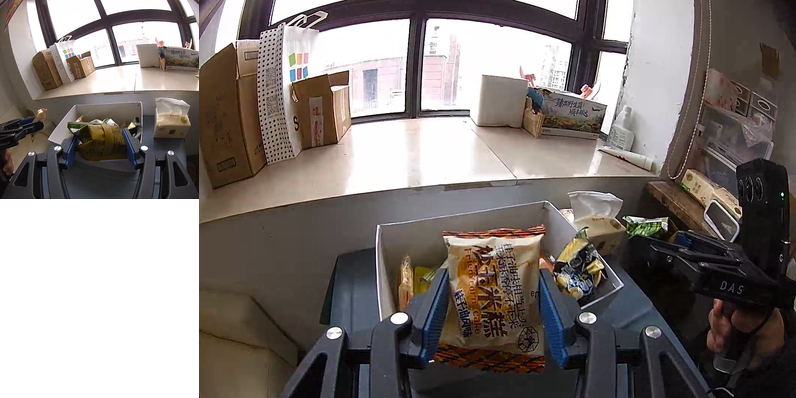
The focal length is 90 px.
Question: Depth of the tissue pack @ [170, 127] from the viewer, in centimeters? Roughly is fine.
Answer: Roughly 23cm

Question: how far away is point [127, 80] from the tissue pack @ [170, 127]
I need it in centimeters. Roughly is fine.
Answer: Roughly 33cm

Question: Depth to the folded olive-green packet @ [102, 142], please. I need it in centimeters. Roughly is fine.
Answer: Roughly 9cm

